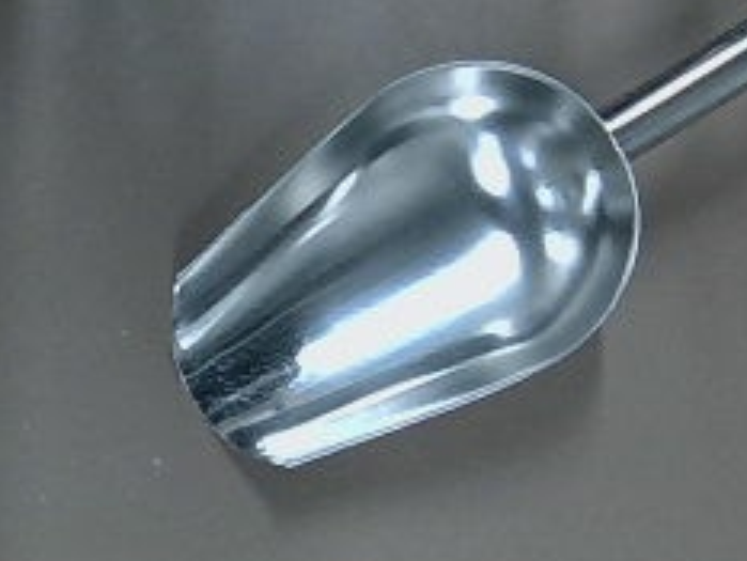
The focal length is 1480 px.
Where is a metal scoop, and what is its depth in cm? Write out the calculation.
Pixel: (447, 245)
Edges: (478, 61), (606, 316)
Apparent span = √((606 - 478)² + (316 - 61)²) = 285 px
True span ≈ 8.6 cm
Depth = focal length × true span / apparent span = 1480 × 8.6 / 285 = 44.7 cm
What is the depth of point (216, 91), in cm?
48.9
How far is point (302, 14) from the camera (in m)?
0.493
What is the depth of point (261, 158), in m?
0.487
